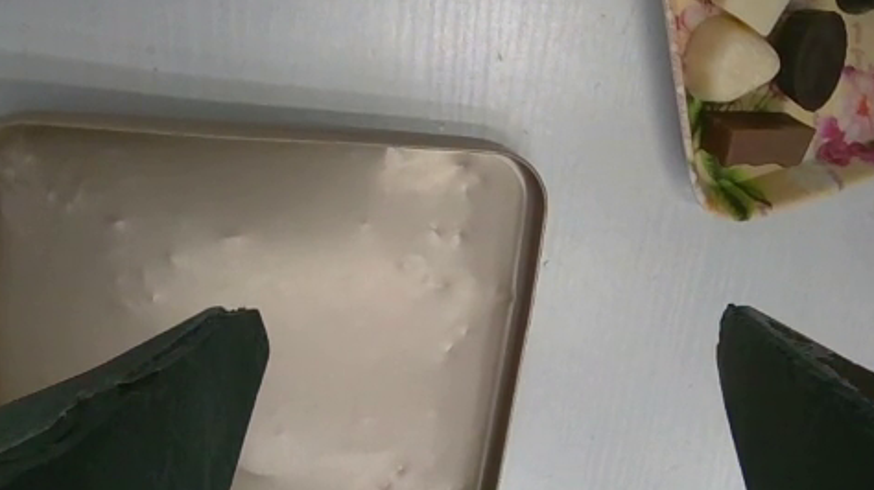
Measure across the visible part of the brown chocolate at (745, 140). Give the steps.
True span: about 4.1 cm
Edges: (701, 140), (812, 140)
Span in the image = 812 - 701 = 111 px
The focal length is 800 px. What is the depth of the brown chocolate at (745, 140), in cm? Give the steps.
Depth = focal length * true span / span in the image = 800 * 4.1 / 111 = 29.5 cm
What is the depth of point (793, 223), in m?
0.33
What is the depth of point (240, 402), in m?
0.14
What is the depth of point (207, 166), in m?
0.26
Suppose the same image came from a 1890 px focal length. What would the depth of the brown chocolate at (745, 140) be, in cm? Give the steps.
Depth = focal length * true span / span in the image = 1890 * 4.1 / 111 = 69.8 cm
